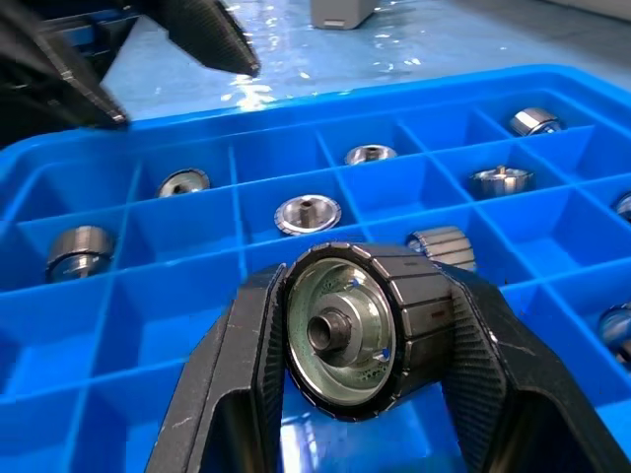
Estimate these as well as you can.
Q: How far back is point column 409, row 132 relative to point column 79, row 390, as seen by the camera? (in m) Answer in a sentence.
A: The difference in camera distance, point column 409, row 132 minus point column 79, row 390, is 0.110 m.
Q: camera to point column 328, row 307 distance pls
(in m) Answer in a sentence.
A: The depth of point column 328, row 307 is 0.080 m.
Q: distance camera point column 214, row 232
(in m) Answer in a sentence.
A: The camera sees point column 214, row 232 at a depth of 0.194 m.
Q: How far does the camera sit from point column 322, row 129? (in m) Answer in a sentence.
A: The camera is separated from point column 322, row 129 by 0.225 m.
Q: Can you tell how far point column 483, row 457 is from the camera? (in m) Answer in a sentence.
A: Point column 483, row 457 sits 0.065 m from the camera.
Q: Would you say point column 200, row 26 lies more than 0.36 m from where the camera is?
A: No
